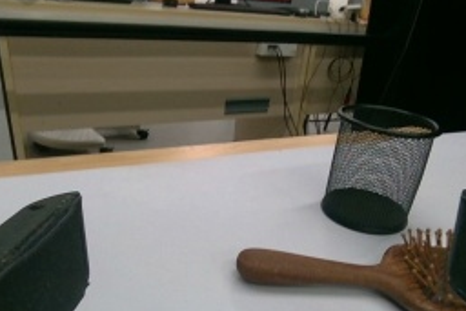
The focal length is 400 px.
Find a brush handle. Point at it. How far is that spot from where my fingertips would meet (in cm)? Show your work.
Where the fingertips would meet: pixel (258, 210), depth ≈ 11.4 cm
Brush handle: pixel (273, 268), depth ≈ 27.6 cm
Ahead = object depth - fingertip depth = 27.6 - 11.4 = 16.2 cm
Right of the fingertips ≈ 2.5 cm
Down from the fingertips ≈ 5.1 cm
Distance = sqrt(ahead^2 + right^2 + down^2) = sqrt(16.2^2 + 2.5^2 + 5.1^2) = 17.2 cm
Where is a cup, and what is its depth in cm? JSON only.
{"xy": [386, 135], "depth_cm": 32.0}
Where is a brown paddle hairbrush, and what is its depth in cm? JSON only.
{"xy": [410, 275], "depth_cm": 27.5}
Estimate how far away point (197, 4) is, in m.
1.696
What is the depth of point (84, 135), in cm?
195.5
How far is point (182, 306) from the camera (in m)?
0.258
